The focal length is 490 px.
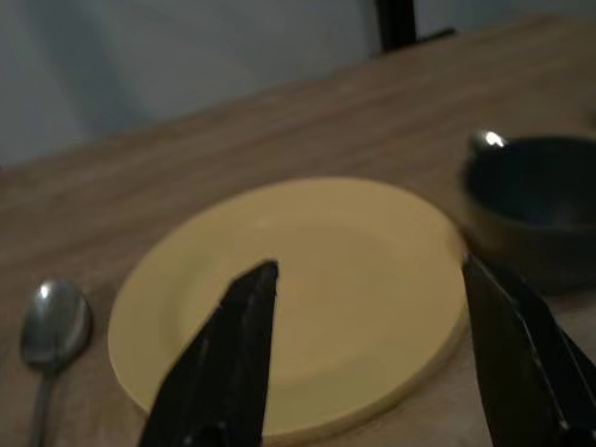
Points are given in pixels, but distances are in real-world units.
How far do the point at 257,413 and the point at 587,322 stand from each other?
22.4 centimetres

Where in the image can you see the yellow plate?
(294, 296)

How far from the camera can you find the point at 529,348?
0.238 feet

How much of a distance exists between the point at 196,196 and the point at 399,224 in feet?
0.655

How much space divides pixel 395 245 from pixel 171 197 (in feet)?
0.752

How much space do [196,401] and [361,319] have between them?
210mm

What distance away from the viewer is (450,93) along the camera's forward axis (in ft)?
1.719

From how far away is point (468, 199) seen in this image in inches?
9.81

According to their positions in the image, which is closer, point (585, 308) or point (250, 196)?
point (585, 308)

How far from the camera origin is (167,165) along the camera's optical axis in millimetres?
518

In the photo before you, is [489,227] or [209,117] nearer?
[489,227]

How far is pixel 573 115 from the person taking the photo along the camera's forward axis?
1.393ft

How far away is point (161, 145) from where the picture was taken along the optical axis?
0.567 meters

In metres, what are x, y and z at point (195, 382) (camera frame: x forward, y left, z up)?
(0.074, 0.015, -0.023)

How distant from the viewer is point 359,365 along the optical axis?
24.3cm

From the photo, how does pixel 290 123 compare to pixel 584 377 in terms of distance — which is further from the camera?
pixel 290 123

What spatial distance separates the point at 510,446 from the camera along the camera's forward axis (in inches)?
3.11

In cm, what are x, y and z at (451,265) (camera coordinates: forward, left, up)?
(28.1, -9.0, -2.5)
